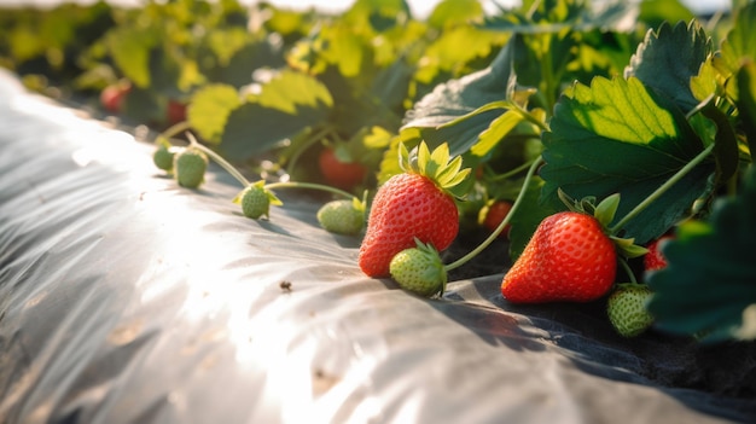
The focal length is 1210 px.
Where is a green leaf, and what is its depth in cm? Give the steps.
Pixel: (623, 152)
Endpoints: (554, 111), (698, 197)
Span in the image = sqrt((698 - 554)**2 + (197 - 111)**2) = 168 px
Actual span ~ 5.7 cm
Depth = focal length * actual span / span in the image = 1210 * 5.7 / 168 = 41.1 cm
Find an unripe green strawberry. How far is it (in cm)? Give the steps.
Pixel: (419, 269)
Endpoints: (395, 255), (445, 286)
Span in the image = sqrt((445 - 395)**2 + (286 - 255)**2) = 59 px
Actual span ~ 1.9 cm
Depth = focal length * actual span / span in the image = 1210 * 1.9 / 59 = 39.0 cm
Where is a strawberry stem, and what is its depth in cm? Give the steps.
Pixel: (502, 222)
Endpoints: (448, 271), (542, 158)
Span in the image = sqrt((542 - 448)**2 + (271 - 158)**2) = 147 px
Actual span ~ 5.0 cm
Depth = focal length * actual span / span in the image = 1210 * 5.0 / 147 = 41.2 cm
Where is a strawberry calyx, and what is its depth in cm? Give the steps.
Pixel: (604, 220)
Endpoints: (559, 189), (641, 255)
Span in the image = sqrt((641 - 559)**2 + (255 - 189)**2) = 105 px
Actual span ~ 3.4 cm
Depth = focal length * actual span / span in the image = 1210 * 3.4 / 105 = 39.2 cm
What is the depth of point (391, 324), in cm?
36.0
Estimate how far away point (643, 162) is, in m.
0.414
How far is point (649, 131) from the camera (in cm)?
40.8
